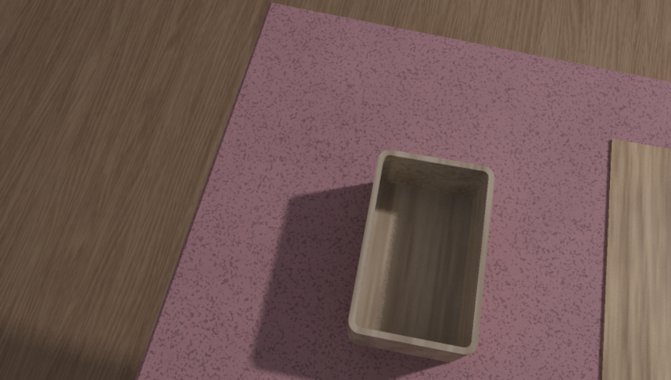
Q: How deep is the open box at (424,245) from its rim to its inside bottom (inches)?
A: about 1.5in
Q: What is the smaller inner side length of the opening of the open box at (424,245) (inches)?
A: about 2.0in
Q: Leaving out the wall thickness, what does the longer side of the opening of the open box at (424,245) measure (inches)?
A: about 3.3in
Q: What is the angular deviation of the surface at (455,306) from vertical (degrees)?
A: about 90°
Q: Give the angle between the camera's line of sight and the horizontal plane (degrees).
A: about 69°
